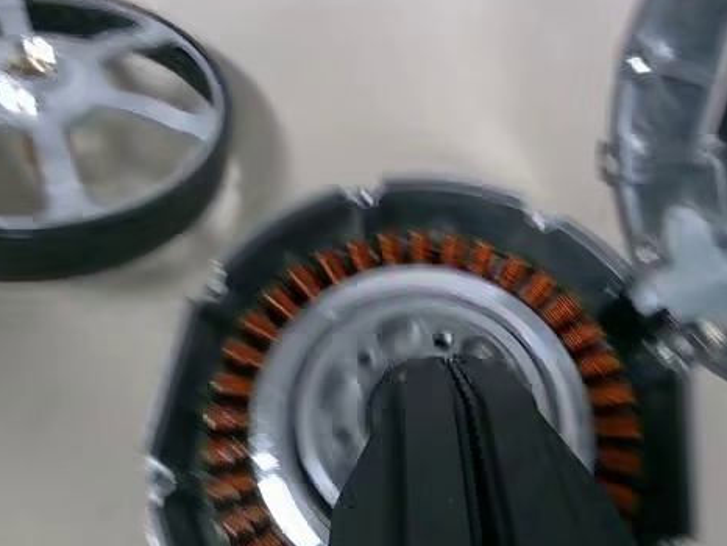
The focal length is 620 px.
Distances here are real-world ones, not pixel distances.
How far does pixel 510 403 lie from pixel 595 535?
2.0 cm

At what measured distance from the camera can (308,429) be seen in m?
0.102

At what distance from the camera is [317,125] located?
159 millimetres

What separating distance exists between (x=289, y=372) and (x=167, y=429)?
0.86 inches

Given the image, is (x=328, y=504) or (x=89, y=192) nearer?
(x=328, y=504)

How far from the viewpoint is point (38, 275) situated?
12.3 cm

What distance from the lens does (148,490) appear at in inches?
4.82

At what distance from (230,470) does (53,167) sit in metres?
0.070

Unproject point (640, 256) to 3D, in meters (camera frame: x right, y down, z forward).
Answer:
(0.047, -0.003, 0.103)

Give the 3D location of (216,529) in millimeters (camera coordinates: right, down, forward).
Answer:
(-24, 42, 99)

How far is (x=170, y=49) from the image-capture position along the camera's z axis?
0.492 feet

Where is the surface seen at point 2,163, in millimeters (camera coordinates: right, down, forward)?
(-87, -26, 151)

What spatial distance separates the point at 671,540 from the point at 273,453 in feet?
0.214

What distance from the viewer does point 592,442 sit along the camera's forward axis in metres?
0.105

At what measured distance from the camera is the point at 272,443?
10.3 cm

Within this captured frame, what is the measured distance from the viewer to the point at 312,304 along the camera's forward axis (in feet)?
0.352

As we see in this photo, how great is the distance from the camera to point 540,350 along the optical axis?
0.363 feet

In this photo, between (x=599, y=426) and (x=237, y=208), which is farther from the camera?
(x=237, y=208)

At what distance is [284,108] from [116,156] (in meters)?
0.043
